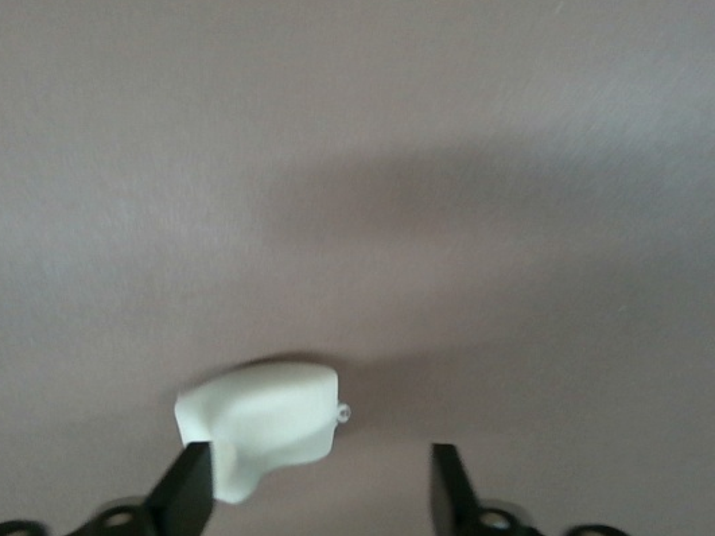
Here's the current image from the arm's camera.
How far does the camera sit from the bun at (x=260, y=424)? -> Roughly 18.0 cm
I need the actual distance from the point at (x=124, y=457) to the point at (x=653, y=348), not the on-screen one. -> Roughly 21.1 cm
The point at (x=124, y=457) closer than 30 cm to the lens? Return a boolean. -> True
Camera-to-point at (x=303, y=2) range? -> Roughly 18.1 cm
